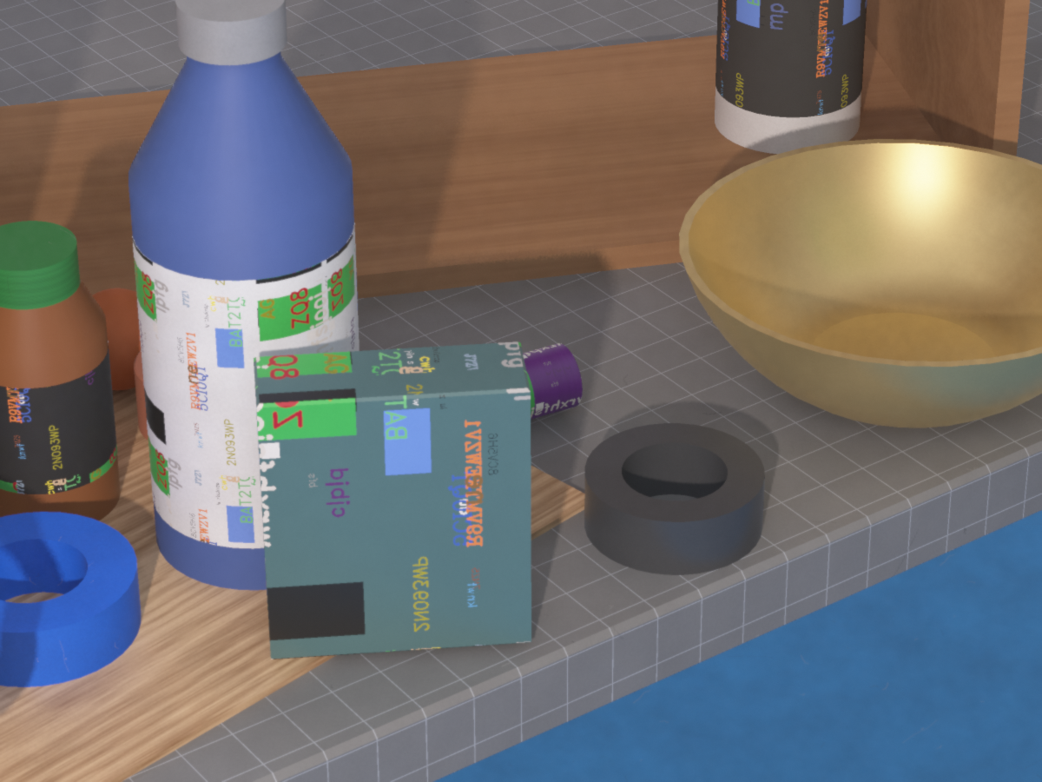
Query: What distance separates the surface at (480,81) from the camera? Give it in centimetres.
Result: It's roughly 121.1 cm from the lens.
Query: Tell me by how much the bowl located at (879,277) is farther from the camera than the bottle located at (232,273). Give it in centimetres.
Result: by 19.7 cm
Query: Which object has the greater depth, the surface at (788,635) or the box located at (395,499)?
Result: The surface at (788,635) is further away.
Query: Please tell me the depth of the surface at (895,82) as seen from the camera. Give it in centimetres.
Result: Roughly 120.8 cm.
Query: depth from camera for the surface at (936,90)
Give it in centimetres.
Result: Roughly 116.7 cm from the viewpoint.
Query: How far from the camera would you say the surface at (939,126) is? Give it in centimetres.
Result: About 116.9 cm from the camera.
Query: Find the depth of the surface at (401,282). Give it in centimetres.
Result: Roughly 109.1 cm.
